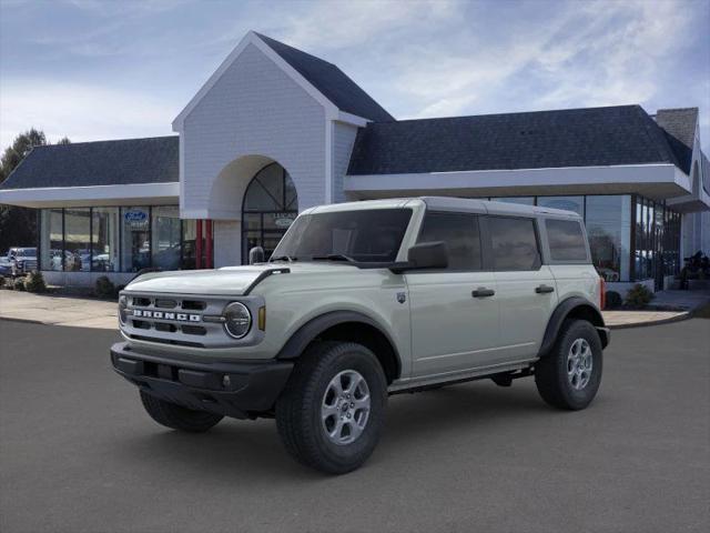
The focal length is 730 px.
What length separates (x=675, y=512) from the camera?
4.46m

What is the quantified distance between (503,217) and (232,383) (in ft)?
10.8

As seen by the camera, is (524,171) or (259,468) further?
(524,171)

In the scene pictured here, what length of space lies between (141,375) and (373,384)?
1.74 m

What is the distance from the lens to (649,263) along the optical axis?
80.2 feet

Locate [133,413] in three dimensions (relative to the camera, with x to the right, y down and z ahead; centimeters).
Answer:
(-220, 146, 729)

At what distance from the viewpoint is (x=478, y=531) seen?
4164 mm

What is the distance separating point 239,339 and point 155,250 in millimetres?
23362

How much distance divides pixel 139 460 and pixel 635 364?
24.6ft

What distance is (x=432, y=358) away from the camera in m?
5.98

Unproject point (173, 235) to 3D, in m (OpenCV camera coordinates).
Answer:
(-6.68, -1.12, 26.98)

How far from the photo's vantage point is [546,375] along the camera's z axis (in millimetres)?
7184

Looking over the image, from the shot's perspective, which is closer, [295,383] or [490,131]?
[295,383]

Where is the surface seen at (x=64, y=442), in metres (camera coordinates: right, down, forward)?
(-2.46, 1.49, 6.21)

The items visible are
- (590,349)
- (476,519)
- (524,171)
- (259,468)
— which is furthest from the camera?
(524,171)

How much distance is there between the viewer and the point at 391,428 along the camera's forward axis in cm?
663

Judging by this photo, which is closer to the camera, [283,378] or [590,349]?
[283,378]

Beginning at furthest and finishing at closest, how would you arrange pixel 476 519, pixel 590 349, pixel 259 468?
pixel 590 349, pixel 259 468, pixel 476 519

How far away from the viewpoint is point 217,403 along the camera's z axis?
5.02m

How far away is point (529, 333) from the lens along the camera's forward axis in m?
6.90

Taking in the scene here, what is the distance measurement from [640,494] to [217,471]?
2.92 metres

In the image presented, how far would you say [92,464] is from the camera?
5.54m

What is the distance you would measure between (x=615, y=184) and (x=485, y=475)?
15.9 metres
